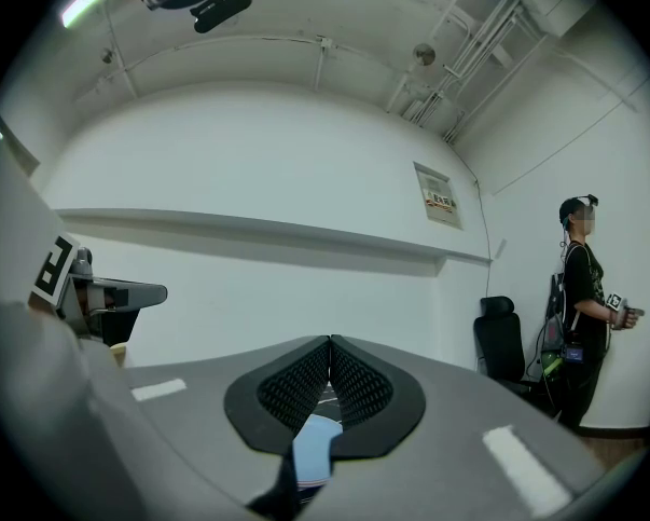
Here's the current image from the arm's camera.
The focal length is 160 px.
Q1. Okay, point 298,260 versus point 294,223: which one's closer to the camera? Tell me briefly.
A1. Looks like point 294,223.

Q2. Using depth, how far is point 294,223 from point 348,154? Give it in m. Tell me briefly.
A2. Roughly 0.610 m.

Q3. hey which is further back, point 474,237 or point 215,317
Tell me briefly.
A3. Point 474,237.

Q4. Checking: how far is point 291,163 from my camera right now? Give it in m. Tell me briefly.
A4. Depth: 0.796 m.

Q5. how far away is point 412,313 from the camera in this shot
Give it in m. Tell me briefly.
A5. Looks like 0.890 m.

Q6. Check whether the distance from the camera to point 348,154 is below 2.3 m. Answer yes or no.
A6. Yes

